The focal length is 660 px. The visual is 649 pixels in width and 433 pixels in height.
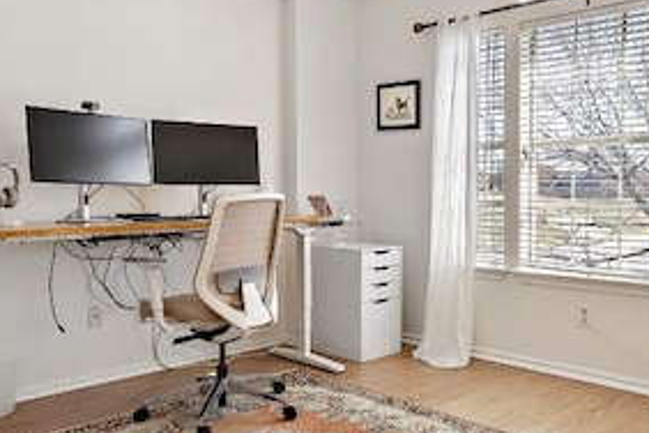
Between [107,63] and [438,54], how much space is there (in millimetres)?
1951

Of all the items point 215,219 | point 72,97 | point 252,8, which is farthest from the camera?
point 252,8

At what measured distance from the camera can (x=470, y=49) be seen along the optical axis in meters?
3.97

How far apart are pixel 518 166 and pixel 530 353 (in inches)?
44.2

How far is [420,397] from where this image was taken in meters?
3.44

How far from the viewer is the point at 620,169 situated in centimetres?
339

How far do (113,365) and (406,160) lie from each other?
2.20 meters

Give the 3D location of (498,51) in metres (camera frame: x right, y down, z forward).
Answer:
(1.10, -1.03, 3.97)

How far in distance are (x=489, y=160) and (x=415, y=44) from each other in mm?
1006

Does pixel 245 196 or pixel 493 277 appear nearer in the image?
pixel 245 196

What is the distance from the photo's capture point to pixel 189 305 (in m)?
3.17

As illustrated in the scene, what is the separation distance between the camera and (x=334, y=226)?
190 inches

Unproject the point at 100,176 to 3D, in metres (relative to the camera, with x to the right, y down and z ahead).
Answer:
(-1.11, -0.21, 3.56)

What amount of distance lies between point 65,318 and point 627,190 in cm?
313

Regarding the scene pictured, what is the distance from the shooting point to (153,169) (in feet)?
12.5

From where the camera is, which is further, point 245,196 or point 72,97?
point 72,97

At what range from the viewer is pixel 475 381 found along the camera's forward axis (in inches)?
145

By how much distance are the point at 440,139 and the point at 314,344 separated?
5.25ft

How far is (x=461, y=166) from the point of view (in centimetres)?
401

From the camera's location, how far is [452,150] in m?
4.04

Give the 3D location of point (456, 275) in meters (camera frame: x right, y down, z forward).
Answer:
(0.84, 0.36, 4.04)

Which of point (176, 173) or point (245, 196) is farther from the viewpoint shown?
point (176, 173)

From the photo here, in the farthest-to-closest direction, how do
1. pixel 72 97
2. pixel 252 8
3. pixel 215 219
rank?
1. pixel 252 8
2. pixel 72 97
3. pixel 215 219
